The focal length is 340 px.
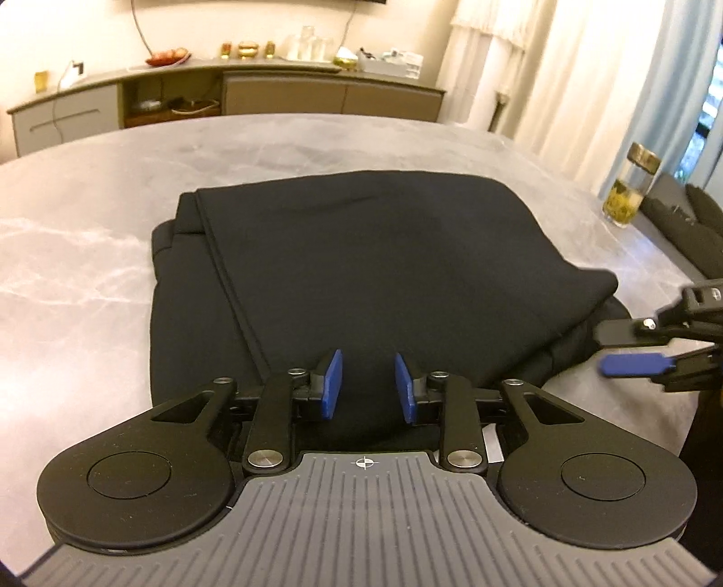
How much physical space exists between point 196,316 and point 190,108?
63.32 inches

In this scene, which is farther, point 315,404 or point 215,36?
point 215,36

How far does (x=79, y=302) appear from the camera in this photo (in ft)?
0.513

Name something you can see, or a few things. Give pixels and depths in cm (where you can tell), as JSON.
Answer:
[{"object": "grey marbled table", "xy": [90, 235], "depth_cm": 20.1}, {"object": "glass jar", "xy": [629, 191]}]

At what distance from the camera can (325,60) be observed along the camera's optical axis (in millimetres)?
1545

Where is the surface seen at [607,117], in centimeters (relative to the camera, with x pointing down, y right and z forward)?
(-93.8, 133.5, 137.6)

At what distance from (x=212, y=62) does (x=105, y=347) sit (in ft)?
5.462

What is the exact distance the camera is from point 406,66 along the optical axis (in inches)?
69.00

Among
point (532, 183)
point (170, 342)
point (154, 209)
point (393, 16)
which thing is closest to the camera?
point (170, 342)

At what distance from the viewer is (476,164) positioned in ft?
1.608

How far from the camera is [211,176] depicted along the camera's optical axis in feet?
0.973

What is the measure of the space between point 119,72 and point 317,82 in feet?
3.294

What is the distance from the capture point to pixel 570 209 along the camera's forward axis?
462 mm

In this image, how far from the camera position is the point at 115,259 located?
19.1 cm

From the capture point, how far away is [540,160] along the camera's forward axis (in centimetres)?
68.0

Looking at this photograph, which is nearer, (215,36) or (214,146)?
(214,146)

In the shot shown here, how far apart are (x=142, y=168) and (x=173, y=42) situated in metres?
1.621

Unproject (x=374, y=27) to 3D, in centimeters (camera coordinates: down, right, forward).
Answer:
(-154.3, 3.0, 160.6)
